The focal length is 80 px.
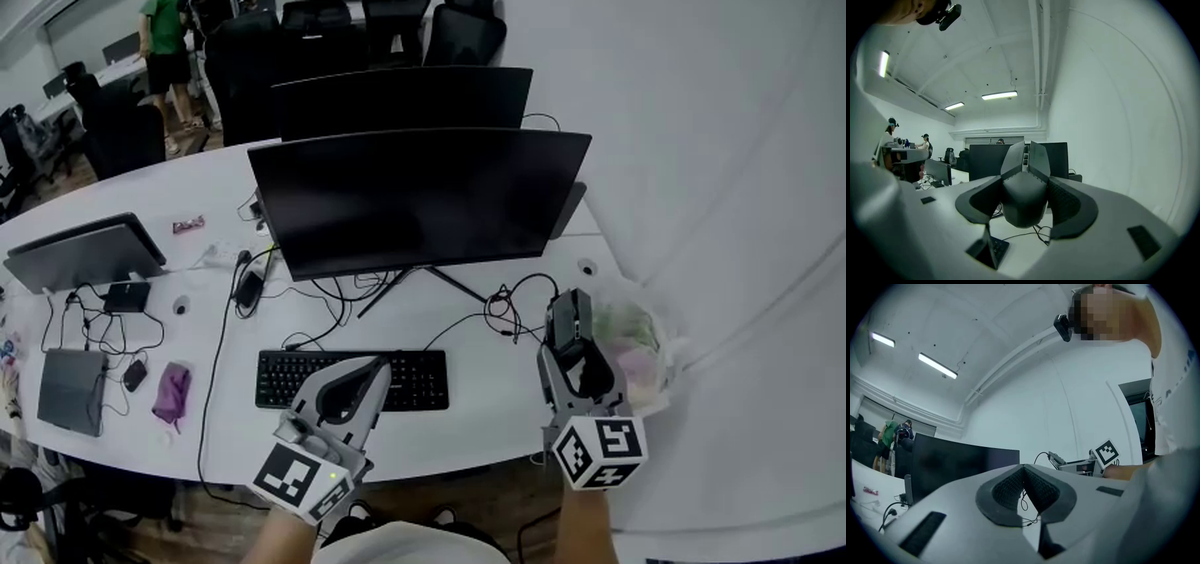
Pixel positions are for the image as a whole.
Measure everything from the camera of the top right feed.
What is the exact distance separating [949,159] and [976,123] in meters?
2.224

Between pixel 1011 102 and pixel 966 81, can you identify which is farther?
pixel 1011 102

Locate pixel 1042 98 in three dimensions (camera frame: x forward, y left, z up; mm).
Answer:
(2563, -613, 1326)

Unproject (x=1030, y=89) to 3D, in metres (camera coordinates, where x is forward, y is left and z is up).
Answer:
(2.829, -0.217, 1.817)

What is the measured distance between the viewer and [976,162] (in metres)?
0.472

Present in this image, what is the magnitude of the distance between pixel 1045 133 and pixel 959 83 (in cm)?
408.7

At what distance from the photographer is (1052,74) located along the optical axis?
6.265 feet

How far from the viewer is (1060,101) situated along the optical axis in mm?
1642

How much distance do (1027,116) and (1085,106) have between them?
2985 mm

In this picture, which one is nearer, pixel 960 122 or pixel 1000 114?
pixel 1000 114

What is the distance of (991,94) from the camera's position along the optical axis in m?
2.367

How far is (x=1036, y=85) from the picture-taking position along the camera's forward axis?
6.596 feet

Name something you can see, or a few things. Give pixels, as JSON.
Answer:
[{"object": "mouse", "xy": [1024, 180]}]

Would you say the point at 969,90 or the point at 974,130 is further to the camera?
the point at 974,130

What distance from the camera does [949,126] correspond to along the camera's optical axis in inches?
161.22

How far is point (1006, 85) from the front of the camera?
2.669 meters

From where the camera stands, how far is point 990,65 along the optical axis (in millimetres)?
1855

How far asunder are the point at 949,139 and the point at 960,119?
1449 millimetres
